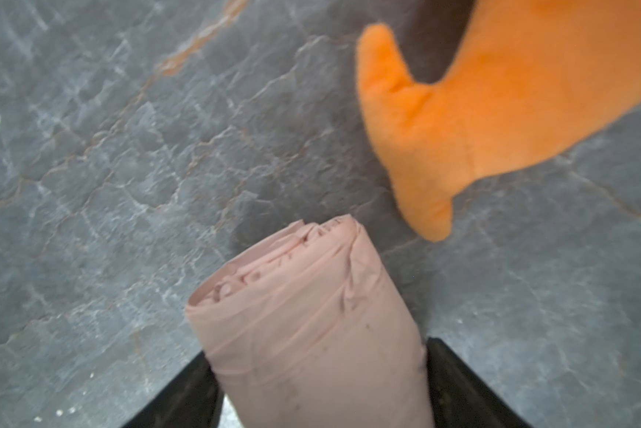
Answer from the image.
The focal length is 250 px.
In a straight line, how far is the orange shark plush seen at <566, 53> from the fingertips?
The orange shark plush seen at <566, 53> lies roughly 10.4 cm from the fingertips.
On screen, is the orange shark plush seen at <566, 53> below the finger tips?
No.
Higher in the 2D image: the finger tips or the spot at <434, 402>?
In the 2D image, the finger tips appear higher than the spot at <434, 402>.
